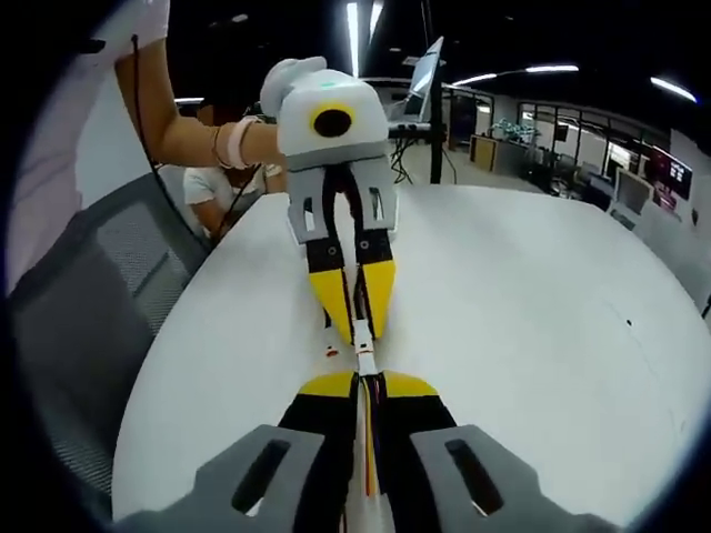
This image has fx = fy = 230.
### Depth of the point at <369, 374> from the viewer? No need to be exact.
12 centimeters

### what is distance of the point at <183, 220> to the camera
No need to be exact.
28 centimeters

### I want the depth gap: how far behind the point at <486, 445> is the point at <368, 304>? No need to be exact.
10 centimeters

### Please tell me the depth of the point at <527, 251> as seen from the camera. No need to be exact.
30 centimeters

